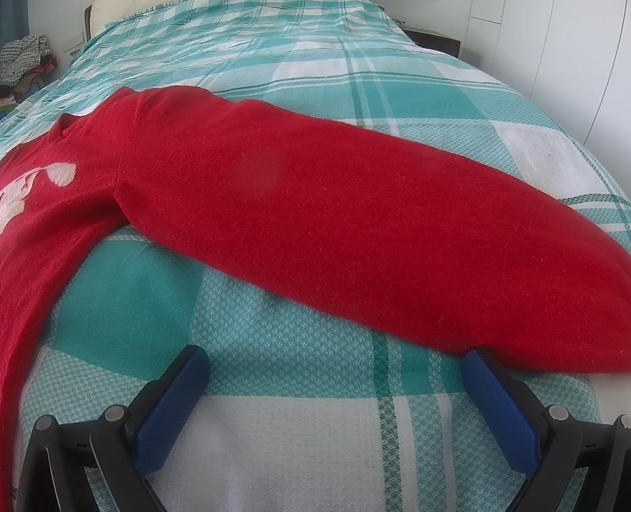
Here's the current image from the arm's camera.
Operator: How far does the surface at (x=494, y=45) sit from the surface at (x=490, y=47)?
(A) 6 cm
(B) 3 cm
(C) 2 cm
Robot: B
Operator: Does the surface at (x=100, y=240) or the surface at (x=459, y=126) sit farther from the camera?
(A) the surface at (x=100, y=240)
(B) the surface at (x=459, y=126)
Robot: B
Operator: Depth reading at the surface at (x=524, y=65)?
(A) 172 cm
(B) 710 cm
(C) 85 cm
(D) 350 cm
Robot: C
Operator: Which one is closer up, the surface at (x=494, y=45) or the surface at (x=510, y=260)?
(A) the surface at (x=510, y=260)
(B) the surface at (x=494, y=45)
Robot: A
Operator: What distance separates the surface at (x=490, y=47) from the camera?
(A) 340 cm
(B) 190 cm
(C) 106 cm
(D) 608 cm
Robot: C
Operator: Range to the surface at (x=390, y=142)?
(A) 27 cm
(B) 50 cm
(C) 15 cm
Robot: C
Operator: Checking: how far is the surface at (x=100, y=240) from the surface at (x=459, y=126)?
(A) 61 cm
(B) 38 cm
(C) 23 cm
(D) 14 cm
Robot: C
